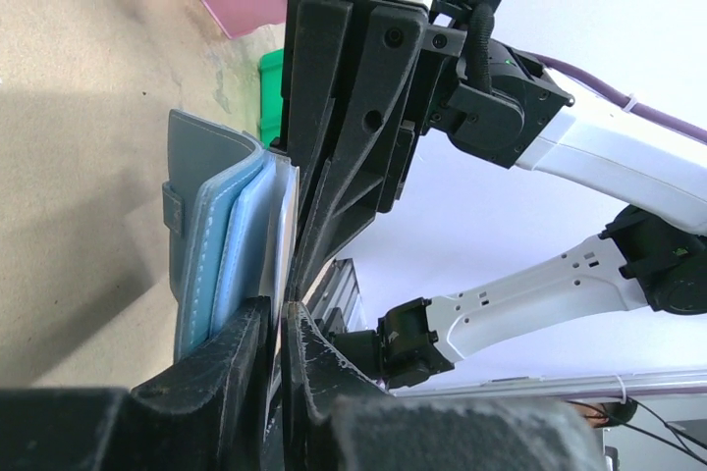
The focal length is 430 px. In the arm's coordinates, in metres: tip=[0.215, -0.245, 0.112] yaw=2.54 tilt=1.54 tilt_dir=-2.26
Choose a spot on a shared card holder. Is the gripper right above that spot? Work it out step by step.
Shared card holder: pixel (214, 250)
Where the gripper would land: (50, 349)
Offset right in the image ≈ -0.044 m (measured in the arm's xy plane; from this camera angle, the point appears right of the landing spot)
Offset up in the image ≈ -0.005 m (measured in the arm's xy plane; from this camera angle, the point appears above the landing spot)
Image right, in the arm's axes = (cos(yaw), sin(yaw)) = (cos(2.54), sin(2.54)) = (-0.824, 0.566)
Image up, in the arm's axes = (-sin(yaw), cos(yaw)) = (-0.566, -0.824)
Move = offset right · image right + offset up · image up = -0.044 · (-0.824, 0.566) + (-0.005) · (-0.566, -0.824) = (0.039, -0.021) m
New position = tip + move = (0.215, -0.245) + (0.039, -0.021) = (0.254, -0.266) m
Length of the move = √(0.039² + (-0.021)²) = 0.044 m
Lined up (within 0.02 m)? 0.044 ≥ 0.02, so no
